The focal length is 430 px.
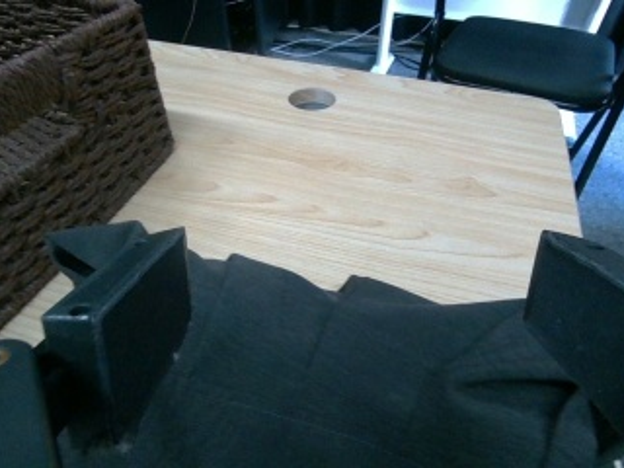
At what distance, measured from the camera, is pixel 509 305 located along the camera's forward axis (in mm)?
207

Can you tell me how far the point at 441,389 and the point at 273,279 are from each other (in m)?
0.094

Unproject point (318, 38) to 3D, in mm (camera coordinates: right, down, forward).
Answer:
(34, -983, 2118)

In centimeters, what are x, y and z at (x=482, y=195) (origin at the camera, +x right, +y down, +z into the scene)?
(13.5, -3.0, 33.4)

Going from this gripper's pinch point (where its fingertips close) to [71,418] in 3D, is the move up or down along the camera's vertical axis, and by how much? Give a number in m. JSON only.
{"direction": "down", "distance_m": 0.022}

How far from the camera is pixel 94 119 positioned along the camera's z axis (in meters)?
0.277

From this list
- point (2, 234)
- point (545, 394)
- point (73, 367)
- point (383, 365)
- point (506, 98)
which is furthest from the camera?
point (506, 98)

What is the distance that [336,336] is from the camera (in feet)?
0.646

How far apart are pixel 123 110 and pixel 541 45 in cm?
102.8

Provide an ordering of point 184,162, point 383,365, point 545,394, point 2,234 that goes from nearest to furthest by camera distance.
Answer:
point 545,394 < point 383,365 < point 2,234 < point 184,162

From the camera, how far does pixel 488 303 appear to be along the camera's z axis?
208 millimetres

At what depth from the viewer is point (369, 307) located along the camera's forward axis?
0.207 m

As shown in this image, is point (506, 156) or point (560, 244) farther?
point (506, 156)

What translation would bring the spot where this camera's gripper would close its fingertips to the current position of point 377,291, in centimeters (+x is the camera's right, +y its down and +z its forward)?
(2.5, 2.4, 11.1)

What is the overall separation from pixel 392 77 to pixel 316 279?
0.309m

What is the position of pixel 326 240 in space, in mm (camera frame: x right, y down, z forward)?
(10, 5, 299)

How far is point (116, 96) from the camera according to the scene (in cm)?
29.3

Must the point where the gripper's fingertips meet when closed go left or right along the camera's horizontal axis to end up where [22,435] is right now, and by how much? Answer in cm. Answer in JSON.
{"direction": "left", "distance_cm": 4.1}

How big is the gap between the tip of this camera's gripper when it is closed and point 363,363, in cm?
9.4

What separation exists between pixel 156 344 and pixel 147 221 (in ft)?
0.828

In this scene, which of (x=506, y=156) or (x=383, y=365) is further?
(x=506, y=156)

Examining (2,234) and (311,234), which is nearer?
(2,234)

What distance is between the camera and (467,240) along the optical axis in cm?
29.9

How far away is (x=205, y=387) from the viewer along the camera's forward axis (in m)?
0.178

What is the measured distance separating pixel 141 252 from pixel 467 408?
0.460 ft

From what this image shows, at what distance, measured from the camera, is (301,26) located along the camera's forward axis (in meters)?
2.206

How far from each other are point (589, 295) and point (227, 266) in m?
0.175
